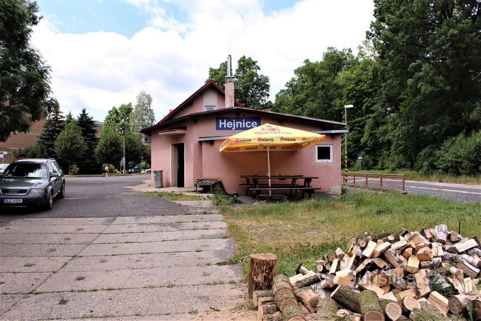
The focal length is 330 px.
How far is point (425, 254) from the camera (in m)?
3.94
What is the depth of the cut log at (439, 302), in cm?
339.8
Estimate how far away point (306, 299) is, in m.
3.54
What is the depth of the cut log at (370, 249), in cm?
404.7
